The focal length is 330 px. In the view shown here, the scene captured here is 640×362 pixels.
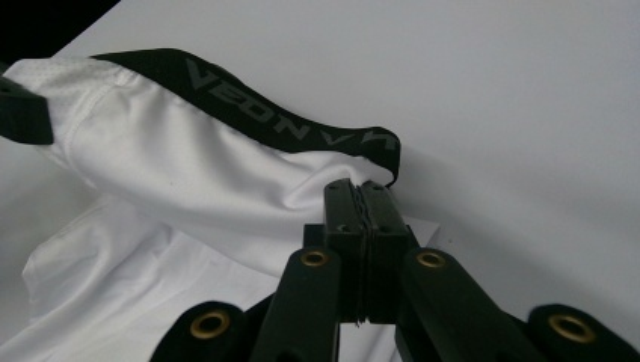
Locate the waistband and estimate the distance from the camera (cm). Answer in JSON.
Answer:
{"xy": [264, 113], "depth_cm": 15.1}

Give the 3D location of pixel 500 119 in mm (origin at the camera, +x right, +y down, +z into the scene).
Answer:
(100, -34, 181)

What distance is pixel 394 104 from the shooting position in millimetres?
212

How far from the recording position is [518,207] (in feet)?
0.503

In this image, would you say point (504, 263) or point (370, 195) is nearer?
point (370, 195)

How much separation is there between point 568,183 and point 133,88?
196 mm

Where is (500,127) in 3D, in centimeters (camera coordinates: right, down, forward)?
(9.9, -2.9, 17.8)

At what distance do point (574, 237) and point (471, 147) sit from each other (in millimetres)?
63

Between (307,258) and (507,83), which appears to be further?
(507,83)

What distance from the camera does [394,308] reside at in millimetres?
76

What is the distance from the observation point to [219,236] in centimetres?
14.1

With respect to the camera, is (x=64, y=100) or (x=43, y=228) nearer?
(x=64, y=100)

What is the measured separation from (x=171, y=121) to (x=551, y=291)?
17.0 centimetres

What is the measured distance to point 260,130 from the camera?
14.2 cm

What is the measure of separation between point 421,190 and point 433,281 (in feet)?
0.383

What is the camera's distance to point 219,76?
0.162m

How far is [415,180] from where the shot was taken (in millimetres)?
179

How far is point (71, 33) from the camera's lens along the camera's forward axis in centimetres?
55.2
